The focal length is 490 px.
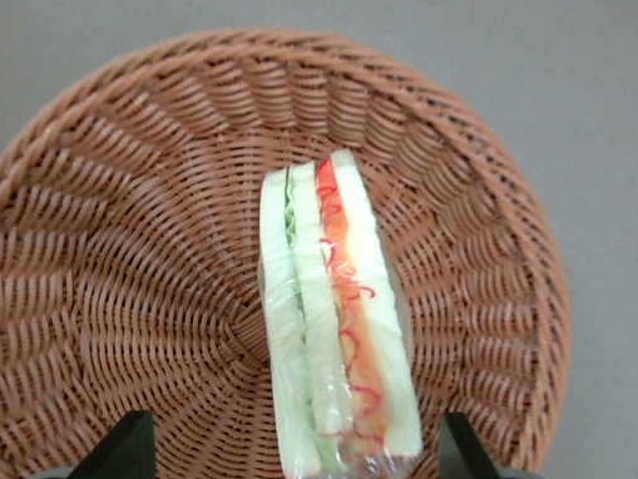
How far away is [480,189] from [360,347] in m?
0.11

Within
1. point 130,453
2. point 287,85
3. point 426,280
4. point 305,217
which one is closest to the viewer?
point 130,453

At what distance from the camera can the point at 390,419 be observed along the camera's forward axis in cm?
15.4

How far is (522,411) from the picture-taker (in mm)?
228

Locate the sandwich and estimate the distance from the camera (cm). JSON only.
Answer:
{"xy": [332, 334], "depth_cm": 16.9}

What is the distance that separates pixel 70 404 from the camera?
267mm

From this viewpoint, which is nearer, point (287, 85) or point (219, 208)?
point (287, 85)

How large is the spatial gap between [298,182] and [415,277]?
0.283ft

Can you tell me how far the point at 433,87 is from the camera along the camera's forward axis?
0.22m

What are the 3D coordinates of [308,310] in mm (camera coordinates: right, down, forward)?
(-4, 26, 176)

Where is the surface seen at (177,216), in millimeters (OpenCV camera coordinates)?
(-76, -12, 267)

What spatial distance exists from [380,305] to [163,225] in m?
0.14

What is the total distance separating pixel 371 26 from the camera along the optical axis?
0.905 ft

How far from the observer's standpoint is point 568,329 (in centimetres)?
22.0

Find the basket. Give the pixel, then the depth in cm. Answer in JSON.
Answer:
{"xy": [109, 270], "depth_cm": 27.3}

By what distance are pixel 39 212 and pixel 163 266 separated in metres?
0.06

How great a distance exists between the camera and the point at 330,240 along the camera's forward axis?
0.642 feet

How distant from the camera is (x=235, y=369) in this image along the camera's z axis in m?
0.27

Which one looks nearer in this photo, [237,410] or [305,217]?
[305,217]
